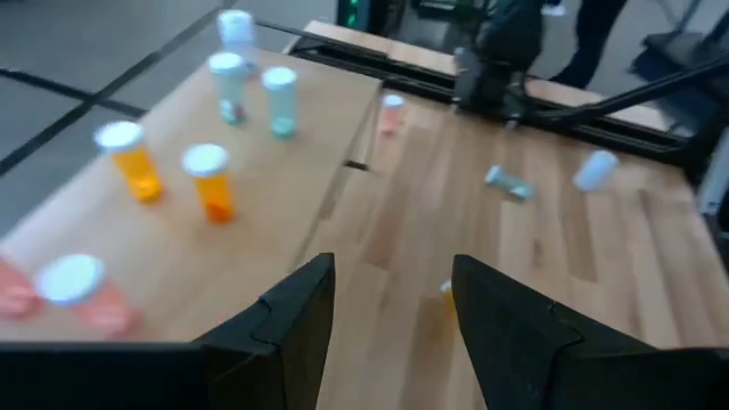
**Question:** Would you mind estimating how wide the pink bottle seen at [74, 285] is (millimetres)?
**Answer:** The pink bottle seen at [74, 285] is approximately 27 millimeters in width.

